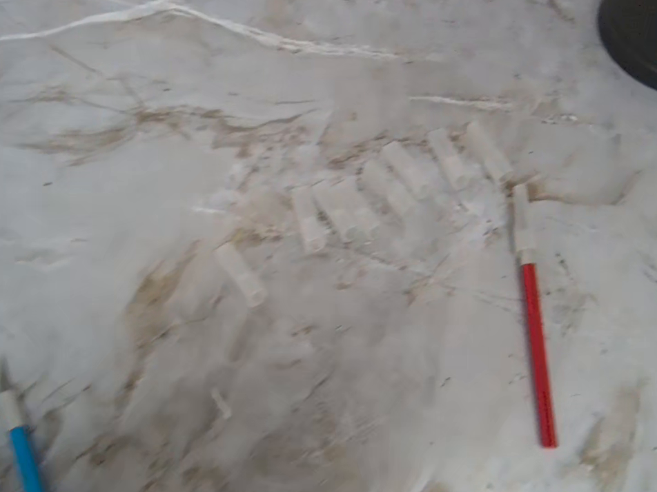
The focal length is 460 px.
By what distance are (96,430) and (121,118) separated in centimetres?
19.4

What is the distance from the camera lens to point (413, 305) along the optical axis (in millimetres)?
260

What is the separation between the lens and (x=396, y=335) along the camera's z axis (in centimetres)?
25.3

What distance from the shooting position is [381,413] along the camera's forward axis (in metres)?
0.234

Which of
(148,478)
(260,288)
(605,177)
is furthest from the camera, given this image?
(605,177)

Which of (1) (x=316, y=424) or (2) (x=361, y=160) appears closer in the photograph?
(1) (x=316, y=424)

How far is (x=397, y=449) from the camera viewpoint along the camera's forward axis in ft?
0.738

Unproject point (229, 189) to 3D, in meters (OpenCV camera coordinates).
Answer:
(-0.062, -0.031, 0.304)

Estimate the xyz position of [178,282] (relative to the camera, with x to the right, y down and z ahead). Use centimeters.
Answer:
(-8.7, 2.2, 27.7)

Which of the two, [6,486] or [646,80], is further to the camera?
[646,80]

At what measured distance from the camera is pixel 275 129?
0.322 m

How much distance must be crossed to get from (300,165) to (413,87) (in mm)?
95

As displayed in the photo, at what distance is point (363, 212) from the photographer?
0.277 metres

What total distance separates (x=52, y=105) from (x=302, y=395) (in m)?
0.260

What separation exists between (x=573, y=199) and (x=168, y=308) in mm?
249

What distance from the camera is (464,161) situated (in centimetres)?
30.1

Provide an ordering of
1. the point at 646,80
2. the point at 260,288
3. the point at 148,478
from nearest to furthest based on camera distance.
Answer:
the point at 148,478
the point at 260,288
the point at 646,80

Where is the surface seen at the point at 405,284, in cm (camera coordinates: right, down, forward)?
(4.4, 2.2, 26.6)

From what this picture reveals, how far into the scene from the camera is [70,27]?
377 millimetres

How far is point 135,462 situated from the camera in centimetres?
23.2

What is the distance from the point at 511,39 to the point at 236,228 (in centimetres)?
23.0

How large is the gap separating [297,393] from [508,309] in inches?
4.92

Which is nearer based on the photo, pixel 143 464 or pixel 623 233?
pixel 143 464
